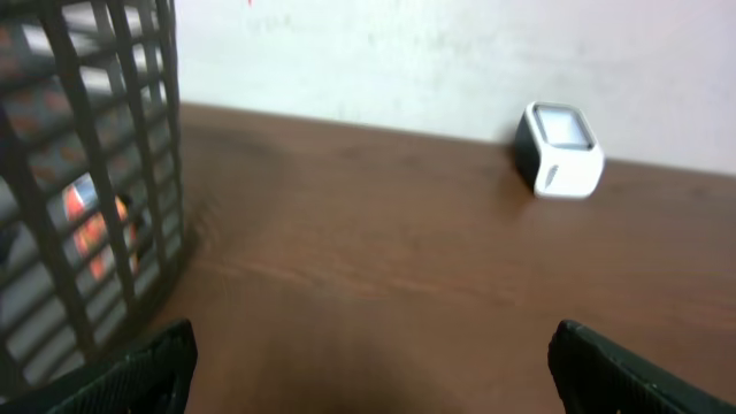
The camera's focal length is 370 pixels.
Could you work out the full three-part move from my fingertips to the grey basket at 90,87?
[a] left 12.6 cm, down 4.7 cm, forward 10.2 cm [b] right 12.6 cm, down 4.7 cm, forward 10.2 cm [c] left 12.6 cm, up 4.7 cm, forward 10.2 cm [d] right 12.6 cm, up 4.7 cm, forward 10.2 cm
c
